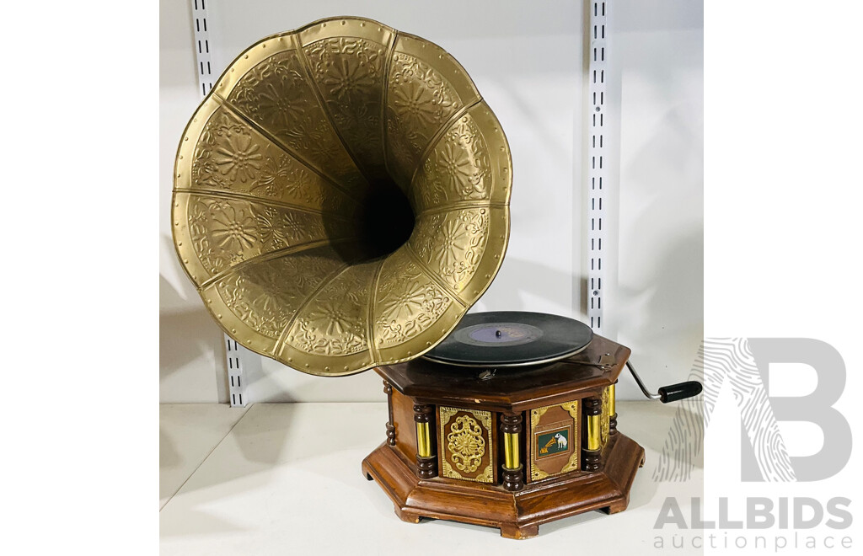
greater longest dimension the gramophone vs the wooden plinth foot at 502,500	gramophone
the wooden plinth foot at 502,500 depth (centimeters)	113.8
the vinyl record major axis length (centimeters)	25.1
the metal crank rod distance from lens (centimeters)	119.9
